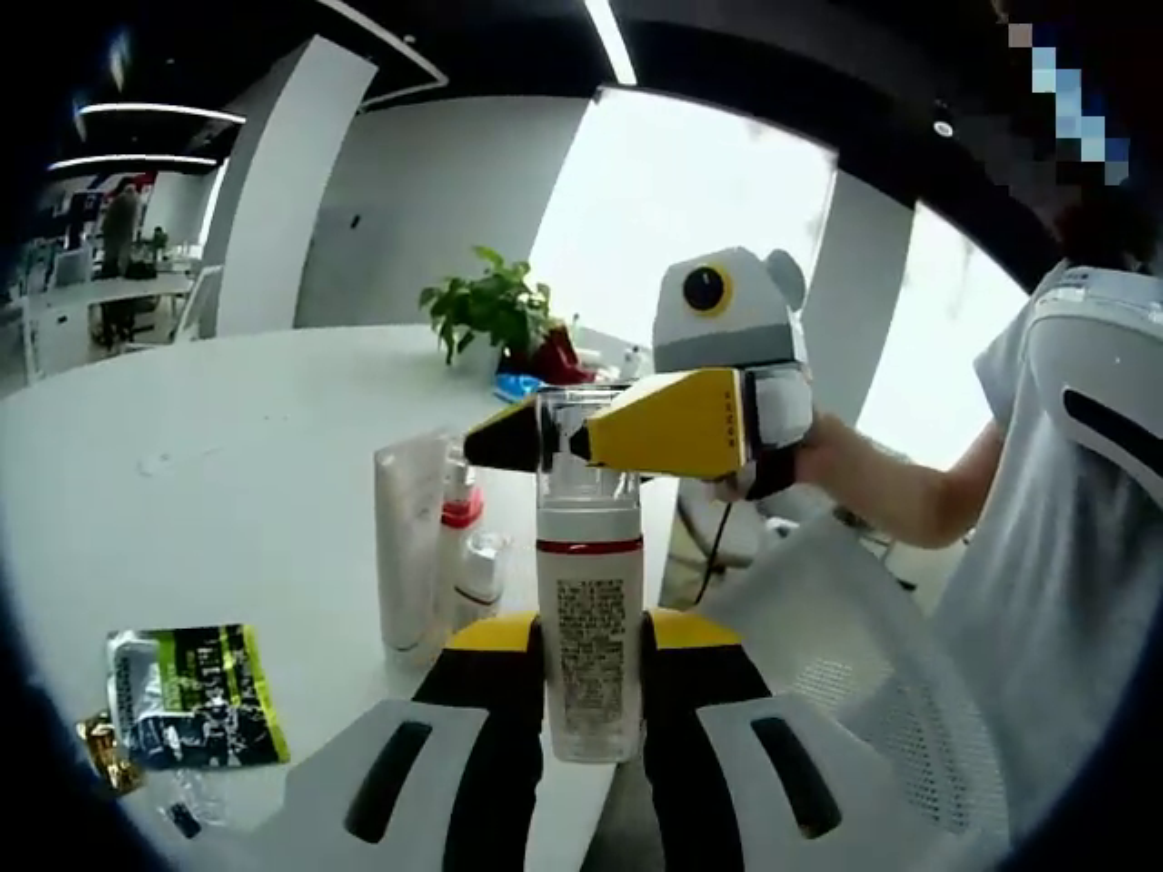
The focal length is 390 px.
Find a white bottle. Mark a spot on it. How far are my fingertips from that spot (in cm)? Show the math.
Where the fingertips would meet: pixel (581, 585), depth ≈ 12.4 cm
White bottle: pixel (587, 504), depth ≈ 9.0 cm
Forward = object depth − fingertip depth = 9.0 − 12.4 = -3.4 cm
Right of the fingertips ≈ 0.2 cm
Down from the fingertips ≈ -3.5 cm
Total distance = √(forward² + right² + down²) = √((-3.4)² + 0.2² + (-3.5)²) = 4.9 cm
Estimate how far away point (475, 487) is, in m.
0.245
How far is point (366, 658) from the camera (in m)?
0.218
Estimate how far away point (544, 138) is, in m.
2.112
